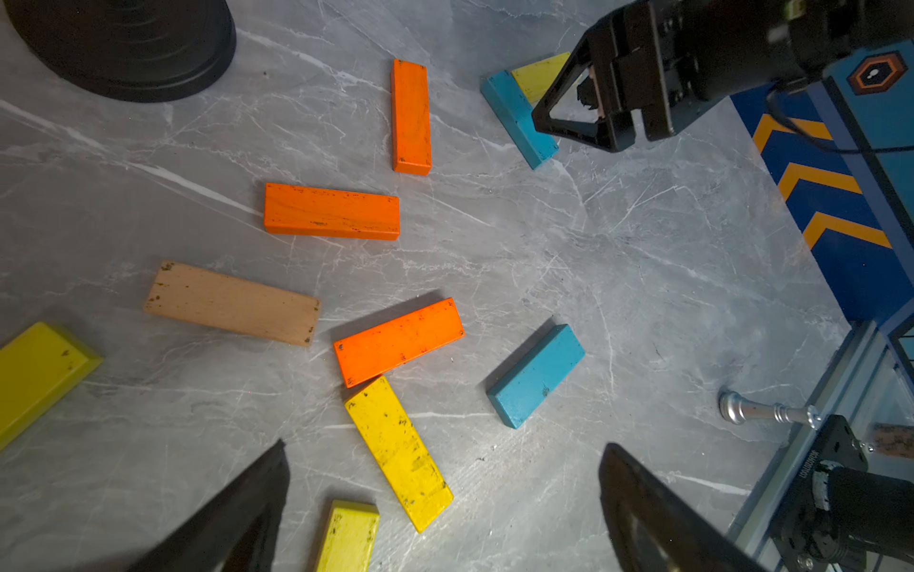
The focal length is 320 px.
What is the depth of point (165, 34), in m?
0.205
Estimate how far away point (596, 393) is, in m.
0.288
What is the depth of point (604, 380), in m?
0.294
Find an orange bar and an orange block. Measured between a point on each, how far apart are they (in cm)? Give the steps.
Orange bar: pixel (392, 344), depth: about 21.8 cm
Orange block: pixel (309, 211), depth: about 21.7 cm
Gap across the image: about 10.1 cm
Depth gap = 21.8 - 21.7 = 0.1 cm
Total distance = sqrt(gap across the image^2 + depth gap^2) = sqrt(10.1^2 + 0.1^2) = 10.1 cm
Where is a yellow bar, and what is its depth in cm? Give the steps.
Location: (382, 422)
Opposite edges: (363, 389), (437, 516)
Size in the image = sqrt((437 - 363)^2 + (516 - 389)^2) = 147 px
Real size: about 9.0 cm
Depth = focal length * real size / size in the image = 320 * 9.0 / 147 = 19.6 cm
